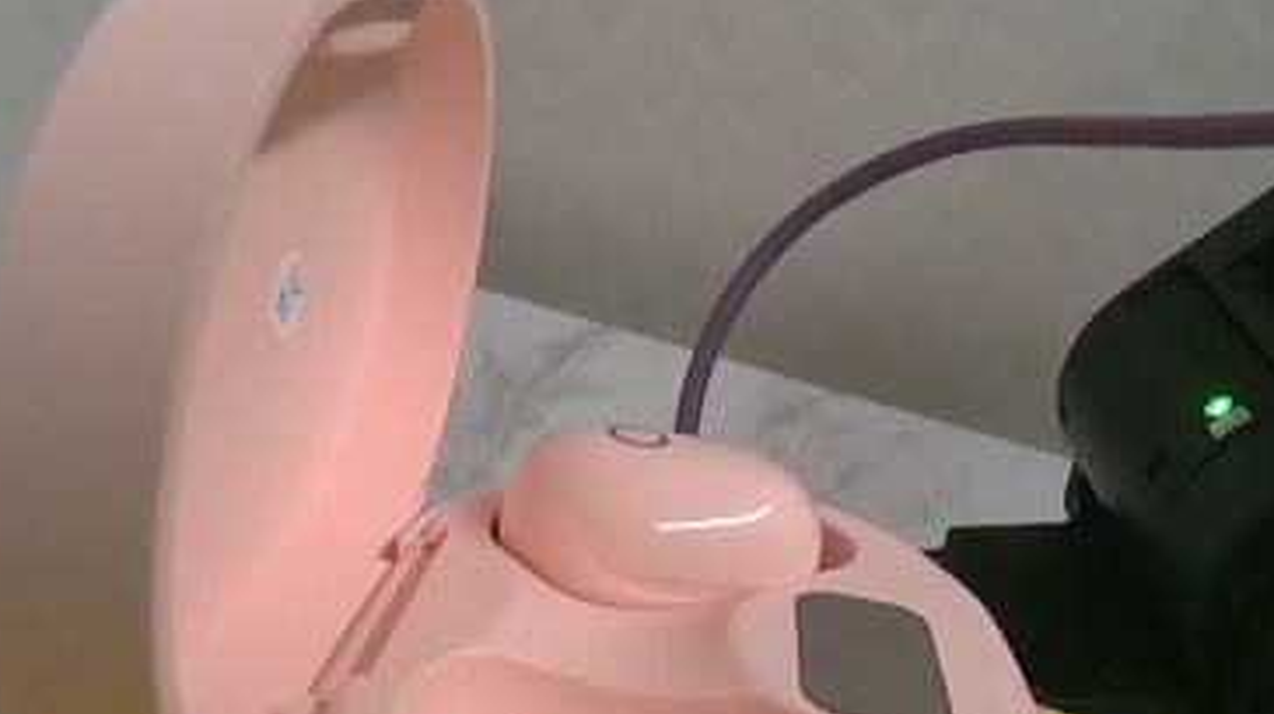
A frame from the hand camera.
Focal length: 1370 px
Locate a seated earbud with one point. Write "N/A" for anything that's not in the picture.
(x=656, y=516)
